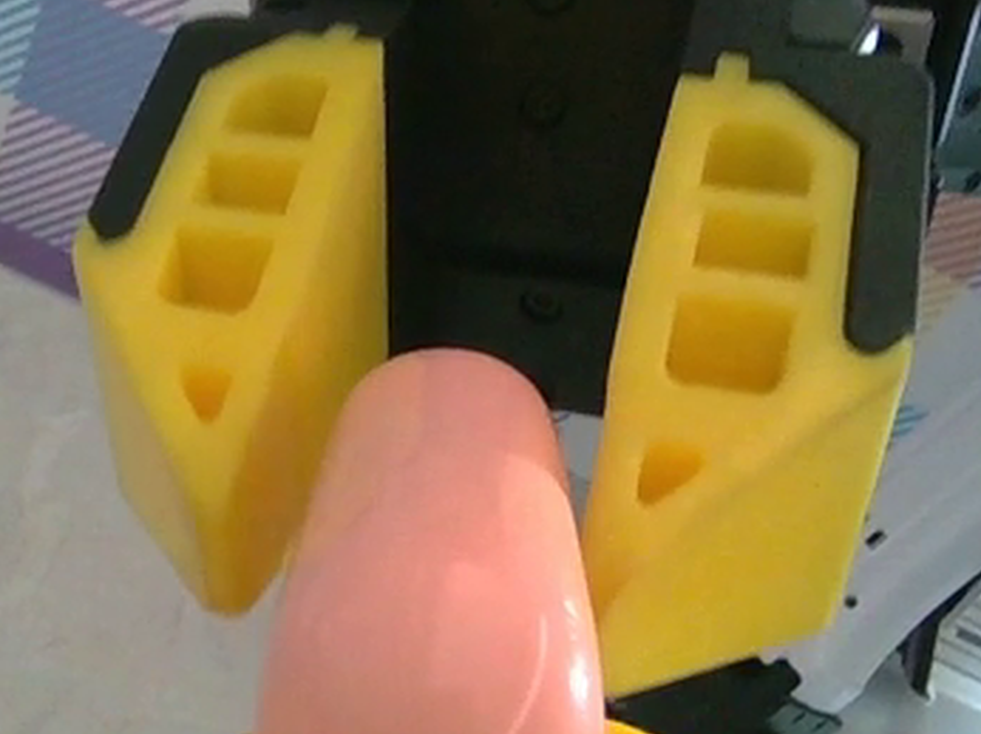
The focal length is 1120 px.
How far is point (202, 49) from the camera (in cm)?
12.9
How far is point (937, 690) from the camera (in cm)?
79.7
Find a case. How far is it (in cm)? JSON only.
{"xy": [438, 661], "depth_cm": 6.1}
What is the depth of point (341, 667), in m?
0.062
